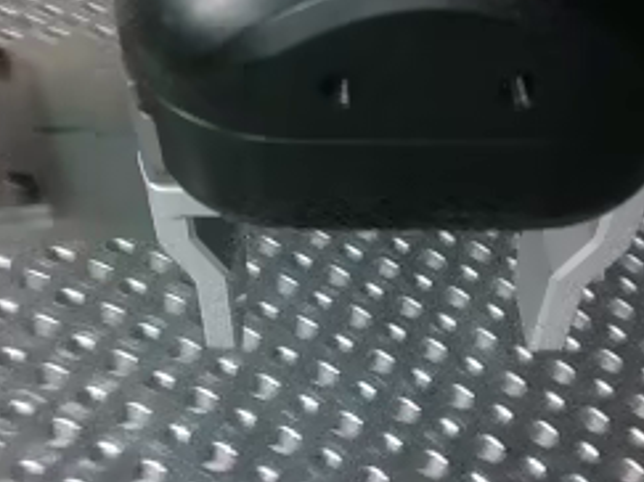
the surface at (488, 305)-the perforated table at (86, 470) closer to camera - the perforated table at (86, 470)
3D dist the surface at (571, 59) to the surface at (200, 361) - 19.4cm
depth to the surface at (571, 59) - 7.6cm
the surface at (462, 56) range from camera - 7.5cm
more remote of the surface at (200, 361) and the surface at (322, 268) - the surface at (322, 268)
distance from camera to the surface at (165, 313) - 26.3cm
